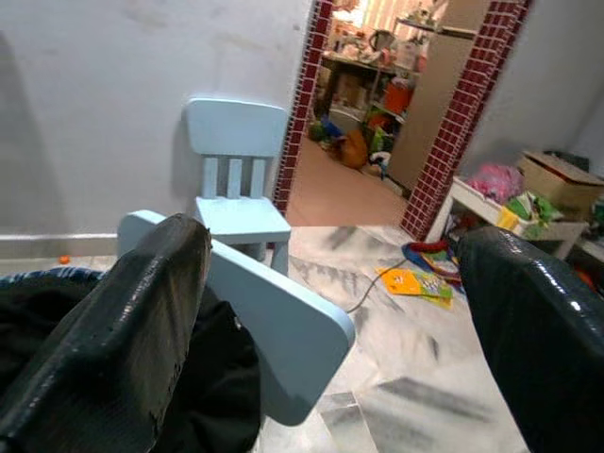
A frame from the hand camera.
- farther of the spot at pixel (436, 416) and the spot at pixel (372, 313): The spot at pixel (372, 313).
- extra camera distance the spot at pixel (447, 425) compared to the spot at pixel (243, 311): 61 centimetres.
- range to the spot at pixel (383, 401): 113 centimetres.
- camera depth of the spot at pixel (142, 23): 113 centimetres.
- the spot at pixel (284, 227) depth from viewpoint: 131 centimetres.
- estimated 3D distance, the spot at pixel (436, 416) to the spot at pixel (372, 313): 43 centimetres.
